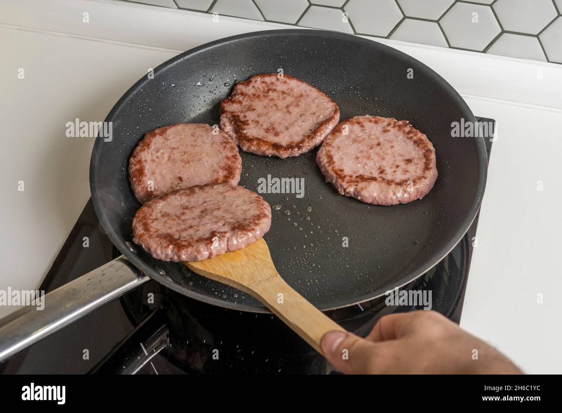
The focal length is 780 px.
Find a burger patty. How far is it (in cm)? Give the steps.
Position in the image: (201, 222)
Edge pixels: (132, 233), (271, 212)
Size in pixels = √((271 − 132)² + (233 − 212)²) = 141 px
Real size ≈ 10.6 cm
Distance from the camera = focal length × real size ÷ size in pixels = 780 × 10.6 ÷ 141 = 58.6 cm
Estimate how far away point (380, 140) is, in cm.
67.9
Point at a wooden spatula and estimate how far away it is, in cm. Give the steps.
Position in the image: (267, 289)
Edge pixels: (219, 255), (344, 330)
Size in pixels = √((344 − 219)² + (330 − 255)²) = 146 px
Real size ≈ 10.1 cm
Distance from the camera = focal length × real size ÷ size in pixels = 780 × 10.1 ÷ 146 = 54.0 cm
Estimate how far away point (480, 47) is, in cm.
72.6
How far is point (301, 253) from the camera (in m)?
0.619
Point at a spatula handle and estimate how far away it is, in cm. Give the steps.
Position in the image: (295, 311)
Edge pixels: (259, 283), (324, 334)
Size in pixels = √((324 − 259)² + (334 − 283)²) = 83 px
Real size ≈ 5.3 cm
Distance from the camera = focal length × real size ÷ size in pixels = 780 × 5.3 ÷ 83 = 49.8 cm
